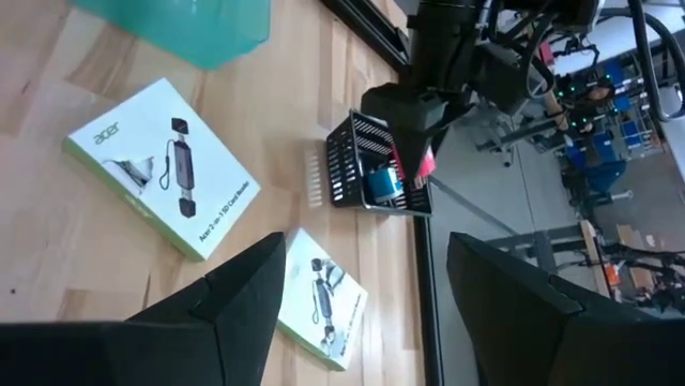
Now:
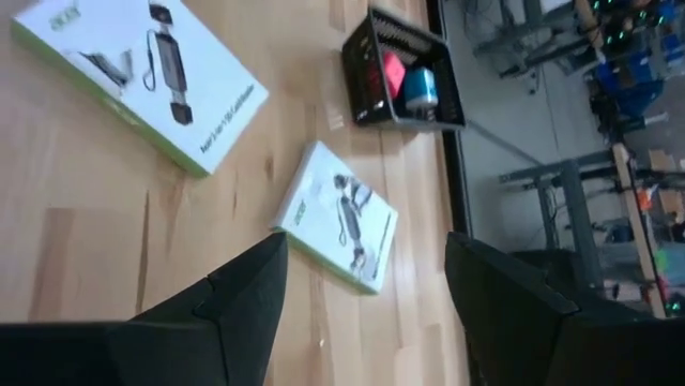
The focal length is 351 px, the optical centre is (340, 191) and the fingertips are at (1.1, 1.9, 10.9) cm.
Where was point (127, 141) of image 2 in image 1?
[139, 232]
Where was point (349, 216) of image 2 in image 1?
[323, 295]
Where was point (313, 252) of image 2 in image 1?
[287, 329]
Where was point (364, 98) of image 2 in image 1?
[341, 184]
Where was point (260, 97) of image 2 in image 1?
[253, 192]
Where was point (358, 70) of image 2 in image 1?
[338, 161]
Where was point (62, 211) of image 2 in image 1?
[78, 292]
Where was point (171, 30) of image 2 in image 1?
[187, 139]
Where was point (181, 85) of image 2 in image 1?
[189, 184]
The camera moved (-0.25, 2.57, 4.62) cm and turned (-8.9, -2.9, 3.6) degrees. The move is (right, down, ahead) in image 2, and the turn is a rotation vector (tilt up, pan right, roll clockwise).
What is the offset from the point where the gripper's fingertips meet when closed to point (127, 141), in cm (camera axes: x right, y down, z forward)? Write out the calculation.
Match in image 1: (139, 232)
Lens distortion: small
With the camera's turn undone = (139, 232) rotated by (8.9, 2.9, -3.6) degrees = (165, 188)
Shift in y = 188 − 141 = 47 px
Pixels from centre = 188 − 191 = -3 px
Depth = (focal length × move down − pixels from centre × move ahead) / shift = (351 × 2.57 − (-3) × 4.62) / 47 = (902.07 − (-13.86)) / 47 = 915.93 / 47 = 19.5 cm
Right of the camera ≈ -12.0 cm
Down from the camera ≈ -2.8 cm
Offset = (right, down, depth) − fingertips = (-12.0, -2.8, 19.5) − (1.1, 1.9, 10.9) = (-13.1, -4.7, 8.6) cm
Between the fingers? no
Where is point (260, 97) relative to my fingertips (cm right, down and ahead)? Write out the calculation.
Match in image 1: (253, 192)
Lens distortion: small
With the camera's turn undone = (253, 192) rotated by (8.9, 2.9, -3.6) degrees = (269, 142)
Shift in y = 142 − 97 = 45 px
Pixels from centre = 142 − 191 = -49 px
Depth = (focal length × move down − pixels from centre × move ahead) / shift = (351 × 2.57 − (-49) × 4.62) / 45 = (902.07 − (-226.38)) / 45 = 1128.45 / 45 = 25.1 cm
Right of the camera = (x − centre x) × depth / focal length = (260 − 340) × 25.1 / 351 = -5.7 cm
Down from the camera = (y − centre y) × depth / focal length = (97 − 191) × 25.1 / 351 = -6.7 cm
Offset = (right, down, depth) − fingertips = (-5.7, -6.7, 25.1) − (1.1, 1.9, 10.9) = (-6.8, -8.6, 14.2) cm
Between the fingers? no
